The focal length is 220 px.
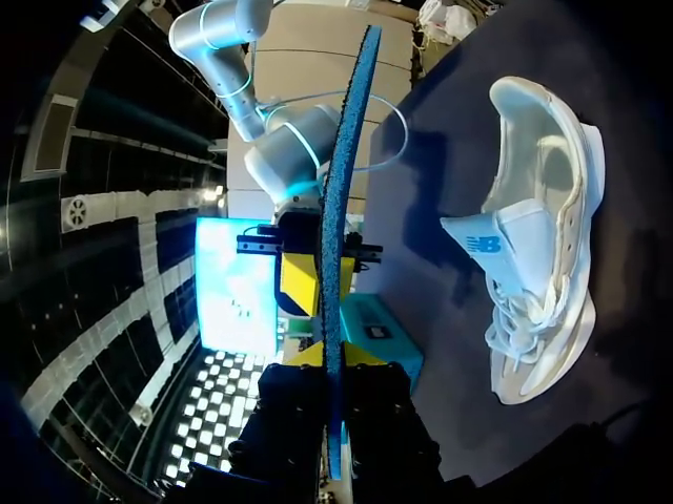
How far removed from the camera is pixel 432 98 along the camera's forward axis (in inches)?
14.75

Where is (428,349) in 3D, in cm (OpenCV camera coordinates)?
(18.0, 17.7, 37.5)

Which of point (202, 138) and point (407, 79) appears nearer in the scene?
point (407, 79)

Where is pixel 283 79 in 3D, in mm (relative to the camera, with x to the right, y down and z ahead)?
(-506, -1754, 1625)

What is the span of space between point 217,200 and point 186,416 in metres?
6.307

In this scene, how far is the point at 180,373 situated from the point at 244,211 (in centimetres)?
510.2

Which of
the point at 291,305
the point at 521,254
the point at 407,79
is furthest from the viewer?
the point at 407,79

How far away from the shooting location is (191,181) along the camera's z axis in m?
4.680

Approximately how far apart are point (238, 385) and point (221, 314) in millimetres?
4862

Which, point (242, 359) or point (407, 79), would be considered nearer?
point (407, 79)

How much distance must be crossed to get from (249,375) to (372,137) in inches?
243.53

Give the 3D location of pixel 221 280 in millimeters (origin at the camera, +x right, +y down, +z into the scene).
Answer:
(-818, 170, 1450)

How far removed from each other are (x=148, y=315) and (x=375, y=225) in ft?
17.137

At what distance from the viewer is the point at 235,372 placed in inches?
198.80

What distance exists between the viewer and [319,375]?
0.071 meters

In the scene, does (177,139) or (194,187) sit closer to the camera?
(177,139)

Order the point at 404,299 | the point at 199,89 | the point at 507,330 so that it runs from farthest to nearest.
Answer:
the point at 199,89
the point at 404,299
the point at 507,330

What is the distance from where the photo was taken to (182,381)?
4201 mm

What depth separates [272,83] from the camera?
5.334ft

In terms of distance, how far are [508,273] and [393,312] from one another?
0.484 metres

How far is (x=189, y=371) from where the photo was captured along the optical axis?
4632mm

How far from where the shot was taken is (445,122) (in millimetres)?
342

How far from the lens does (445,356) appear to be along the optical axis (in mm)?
318
